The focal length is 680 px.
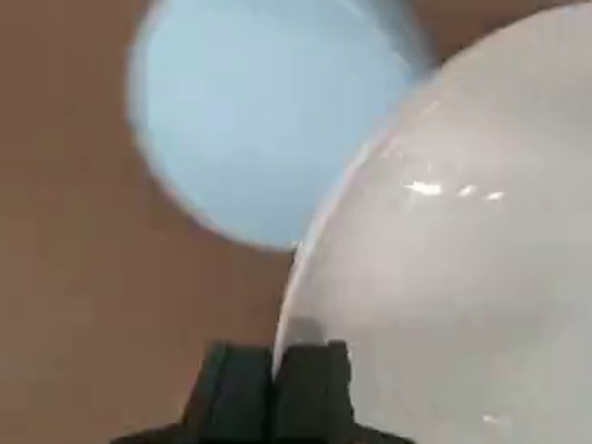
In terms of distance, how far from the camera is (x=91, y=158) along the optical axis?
45.7 cm

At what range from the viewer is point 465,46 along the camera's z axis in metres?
0.341

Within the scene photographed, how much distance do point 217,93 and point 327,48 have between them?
0.236ft

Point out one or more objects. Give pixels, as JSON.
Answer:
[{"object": "small round glossy white plate", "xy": [570, 264]}]

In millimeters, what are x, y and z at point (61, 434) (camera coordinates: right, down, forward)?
(-194, 176, 584)

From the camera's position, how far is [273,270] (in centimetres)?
44.0

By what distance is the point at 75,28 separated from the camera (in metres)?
0.421

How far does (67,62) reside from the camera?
17.07 inches

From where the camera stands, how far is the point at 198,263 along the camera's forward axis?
460 mm

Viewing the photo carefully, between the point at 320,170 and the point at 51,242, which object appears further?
the point at 51,242

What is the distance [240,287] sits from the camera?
0.456m

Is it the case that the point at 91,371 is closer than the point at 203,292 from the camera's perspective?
No

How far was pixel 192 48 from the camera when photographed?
36.6 centimetres

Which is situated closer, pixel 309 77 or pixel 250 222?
pixel 309 77

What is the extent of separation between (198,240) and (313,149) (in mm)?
125

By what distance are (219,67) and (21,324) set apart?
302mm

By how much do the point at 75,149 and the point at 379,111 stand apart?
0.225 m

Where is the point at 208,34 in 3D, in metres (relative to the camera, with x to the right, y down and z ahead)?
(-0.047, -0.101, 0.359)
